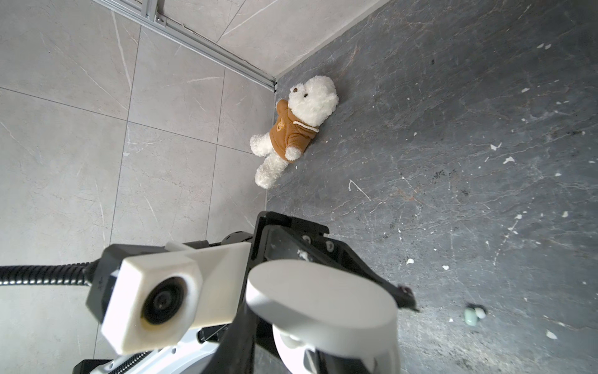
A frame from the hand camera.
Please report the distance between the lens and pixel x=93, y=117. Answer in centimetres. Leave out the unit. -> 53
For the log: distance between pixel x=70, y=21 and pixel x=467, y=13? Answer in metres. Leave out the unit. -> 0.85
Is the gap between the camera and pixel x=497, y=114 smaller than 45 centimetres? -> yes
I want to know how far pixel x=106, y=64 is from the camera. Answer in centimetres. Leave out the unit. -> 55
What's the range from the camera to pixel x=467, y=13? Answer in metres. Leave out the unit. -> 0.35
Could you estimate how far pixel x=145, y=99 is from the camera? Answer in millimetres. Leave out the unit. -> 602
